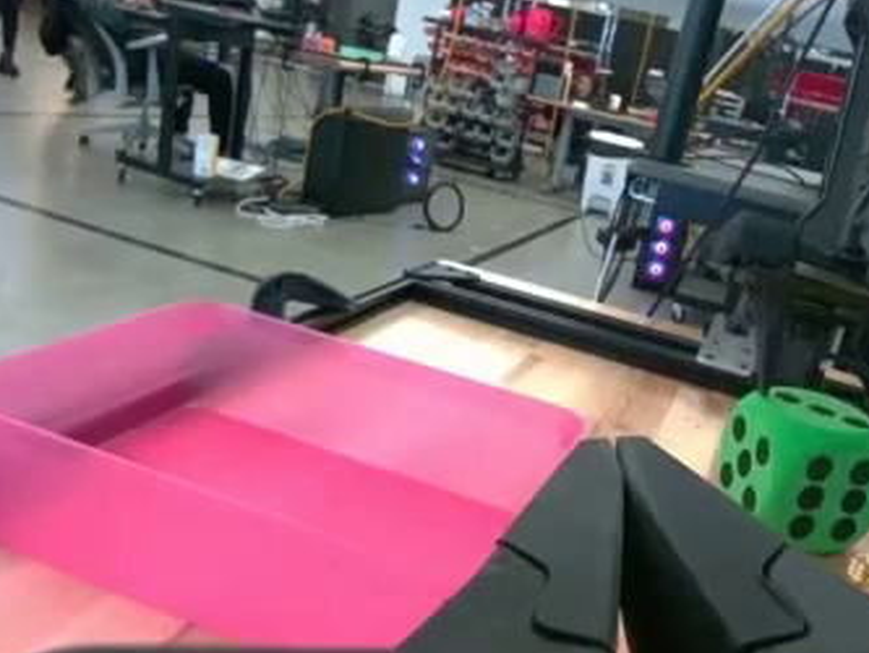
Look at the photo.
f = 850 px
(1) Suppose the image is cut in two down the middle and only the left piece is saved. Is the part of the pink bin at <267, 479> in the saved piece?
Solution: yes
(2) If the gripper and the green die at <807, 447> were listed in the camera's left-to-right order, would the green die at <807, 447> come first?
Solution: no
